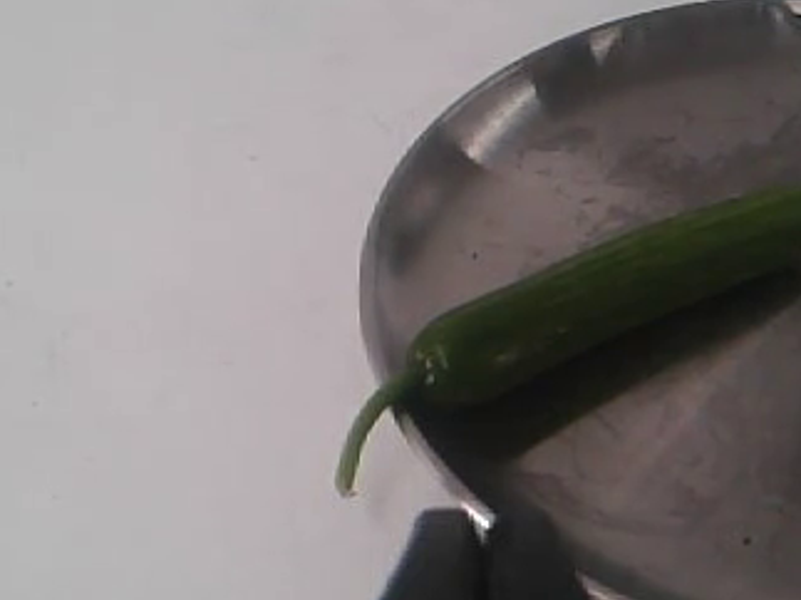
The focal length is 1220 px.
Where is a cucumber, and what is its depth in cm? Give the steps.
Position in the image: (636, 278)
Endpoints: (549, 267), (591, 349)
Apparent size = √((591 − 549)² + (349 − 267)²) = 92 px
Actual size ≈ 2.3 cm
Distance = focal length × actual size / apparent size = 1220 × 2.3 / 92 = 30.5 cm
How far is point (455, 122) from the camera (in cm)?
38.6
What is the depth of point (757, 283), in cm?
32.9
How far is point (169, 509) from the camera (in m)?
0.292
